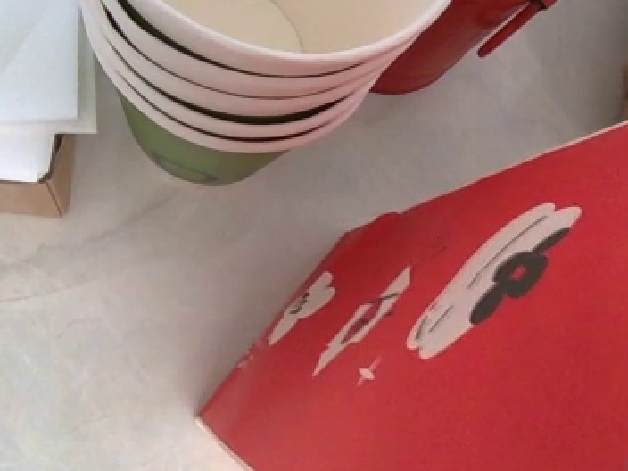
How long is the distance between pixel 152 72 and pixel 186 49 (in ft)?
0.073

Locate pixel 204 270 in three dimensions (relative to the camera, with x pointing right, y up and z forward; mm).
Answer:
(-47, -16, 315)

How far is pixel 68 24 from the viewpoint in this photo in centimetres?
25.3

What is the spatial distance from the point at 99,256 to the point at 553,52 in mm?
256

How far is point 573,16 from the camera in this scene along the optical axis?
38.7 centimetres

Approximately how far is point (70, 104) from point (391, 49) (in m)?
0.130

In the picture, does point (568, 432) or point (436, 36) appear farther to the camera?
point (436, 36)

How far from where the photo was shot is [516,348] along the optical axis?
10.1 centimetres

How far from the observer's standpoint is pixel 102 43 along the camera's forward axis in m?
0.195

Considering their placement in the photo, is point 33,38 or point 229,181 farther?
point 229,181

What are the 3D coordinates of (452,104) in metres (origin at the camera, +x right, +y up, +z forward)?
(0.071, 0.066, 0.359)

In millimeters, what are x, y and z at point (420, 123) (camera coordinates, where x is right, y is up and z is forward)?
(53, 55, 353)

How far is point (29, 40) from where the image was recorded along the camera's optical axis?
0.820 ft

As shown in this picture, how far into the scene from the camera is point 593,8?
39.1 cm

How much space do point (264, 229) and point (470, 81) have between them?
13.4 centimetres

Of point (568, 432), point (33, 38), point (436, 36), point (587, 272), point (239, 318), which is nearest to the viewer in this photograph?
point (568, 432)

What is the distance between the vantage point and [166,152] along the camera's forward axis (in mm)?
265

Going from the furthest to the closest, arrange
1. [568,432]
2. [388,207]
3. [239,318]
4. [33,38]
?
1. [388,207]
2. [239,318]
3. [33,38]
4. [568,432]

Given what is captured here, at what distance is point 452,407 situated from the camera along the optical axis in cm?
10.4

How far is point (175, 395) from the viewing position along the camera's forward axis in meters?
0.303

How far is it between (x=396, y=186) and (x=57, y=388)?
0.176 meters

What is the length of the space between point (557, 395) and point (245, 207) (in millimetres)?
249
